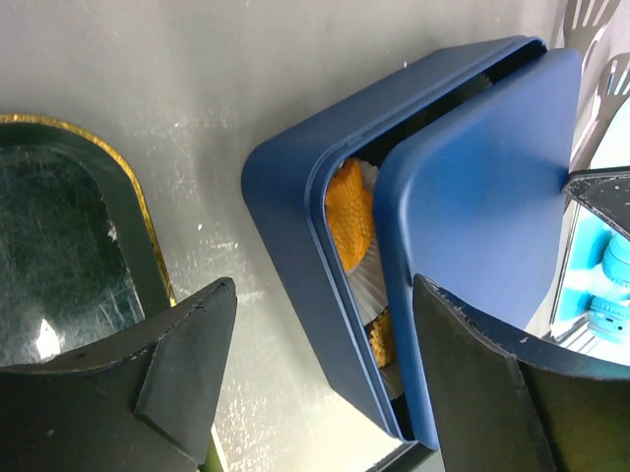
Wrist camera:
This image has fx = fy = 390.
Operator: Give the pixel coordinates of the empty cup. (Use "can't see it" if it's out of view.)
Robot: can't see it
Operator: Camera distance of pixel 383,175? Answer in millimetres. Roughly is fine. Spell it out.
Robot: one hundred forty-three millimetres
